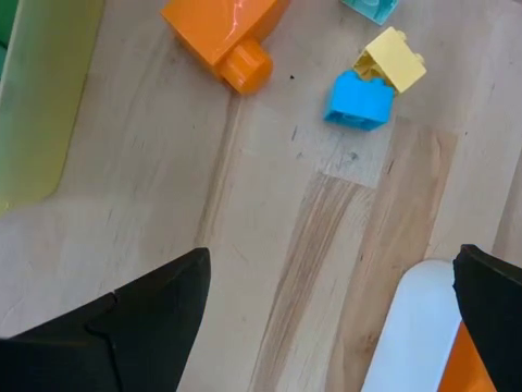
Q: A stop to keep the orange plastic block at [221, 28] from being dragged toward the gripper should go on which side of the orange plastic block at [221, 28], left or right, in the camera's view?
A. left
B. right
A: B
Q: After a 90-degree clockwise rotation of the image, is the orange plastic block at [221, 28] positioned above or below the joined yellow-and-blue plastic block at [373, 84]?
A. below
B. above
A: B
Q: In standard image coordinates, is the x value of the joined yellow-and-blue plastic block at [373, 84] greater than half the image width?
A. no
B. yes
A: B
